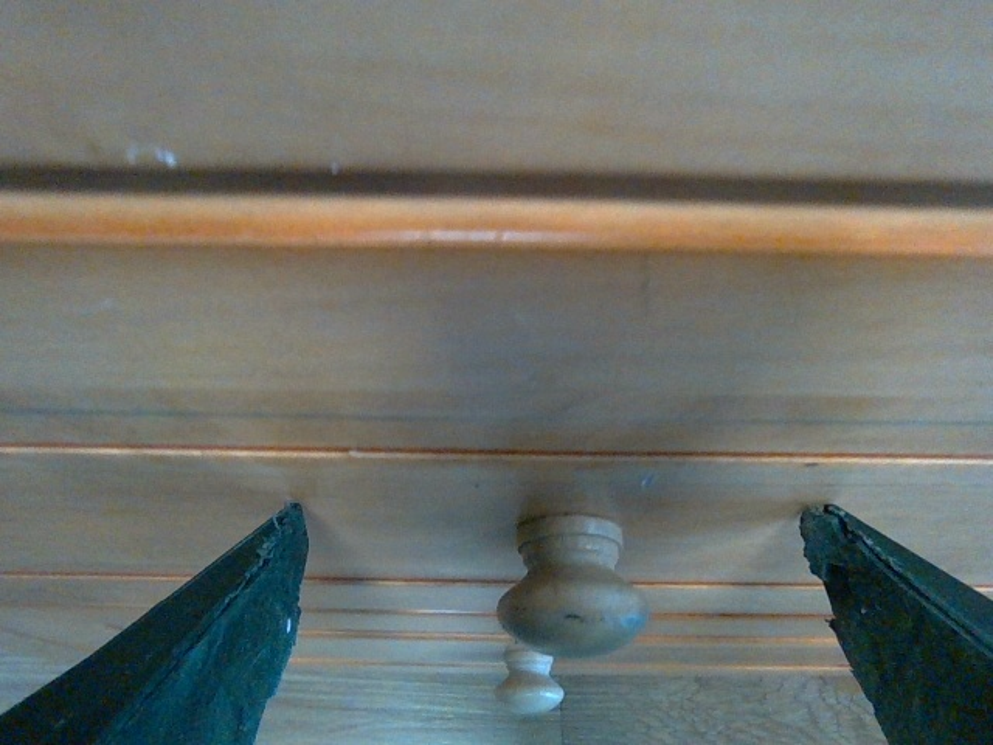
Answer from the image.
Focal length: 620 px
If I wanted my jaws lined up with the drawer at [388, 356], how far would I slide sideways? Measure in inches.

left by 0.7

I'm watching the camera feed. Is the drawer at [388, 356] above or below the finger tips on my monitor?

above

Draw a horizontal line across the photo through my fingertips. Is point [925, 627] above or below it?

below

